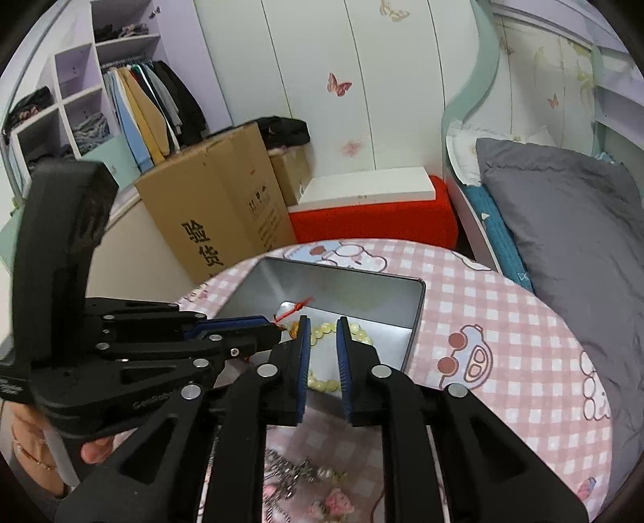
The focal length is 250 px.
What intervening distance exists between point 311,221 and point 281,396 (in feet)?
3.592

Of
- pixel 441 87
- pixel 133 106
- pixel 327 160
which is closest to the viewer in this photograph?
pixel 133 106

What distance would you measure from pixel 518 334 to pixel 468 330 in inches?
2.07

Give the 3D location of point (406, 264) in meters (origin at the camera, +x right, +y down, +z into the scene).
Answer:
(0.092, 0.003, 0.259)

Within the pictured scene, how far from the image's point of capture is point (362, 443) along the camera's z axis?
5.61 inches

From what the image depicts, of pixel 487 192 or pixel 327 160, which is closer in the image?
pixel 487 192

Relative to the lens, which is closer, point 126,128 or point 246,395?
point 246,395

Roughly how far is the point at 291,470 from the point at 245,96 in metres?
1.464

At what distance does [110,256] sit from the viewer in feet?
2.199

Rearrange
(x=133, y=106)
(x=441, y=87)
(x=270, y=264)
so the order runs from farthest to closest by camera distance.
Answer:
(x=441, y=87) > (x=133, y=106) > (x=270, y=264)

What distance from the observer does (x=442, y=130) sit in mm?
1028

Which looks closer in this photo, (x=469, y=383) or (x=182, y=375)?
(x=182, y=375)

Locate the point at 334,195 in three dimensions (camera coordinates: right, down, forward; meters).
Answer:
(0.061, -0.311, 1.128)

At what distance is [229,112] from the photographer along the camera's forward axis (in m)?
1.145

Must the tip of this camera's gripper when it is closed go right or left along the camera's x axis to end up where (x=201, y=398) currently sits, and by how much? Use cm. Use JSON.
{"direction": "left", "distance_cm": 3.8}

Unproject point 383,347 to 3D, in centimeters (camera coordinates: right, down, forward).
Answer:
(5.2, 7.1, 19.6)

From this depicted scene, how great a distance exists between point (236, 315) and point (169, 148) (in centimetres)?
110.7

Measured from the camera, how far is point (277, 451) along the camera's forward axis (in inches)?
5.82

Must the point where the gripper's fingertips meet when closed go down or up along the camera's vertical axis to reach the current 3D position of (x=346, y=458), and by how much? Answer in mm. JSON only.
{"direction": "down", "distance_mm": 103}

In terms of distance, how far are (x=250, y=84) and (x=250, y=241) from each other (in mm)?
904

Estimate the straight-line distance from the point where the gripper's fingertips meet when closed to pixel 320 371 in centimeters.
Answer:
7.9

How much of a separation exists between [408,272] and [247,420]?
0.744ft

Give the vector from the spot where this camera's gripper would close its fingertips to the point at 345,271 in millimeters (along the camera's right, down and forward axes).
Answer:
(17, -30, 56)

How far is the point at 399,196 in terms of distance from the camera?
1.026 meters

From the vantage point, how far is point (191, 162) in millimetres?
629

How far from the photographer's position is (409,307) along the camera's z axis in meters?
0.183

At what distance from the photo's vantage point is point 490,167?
2.532ft
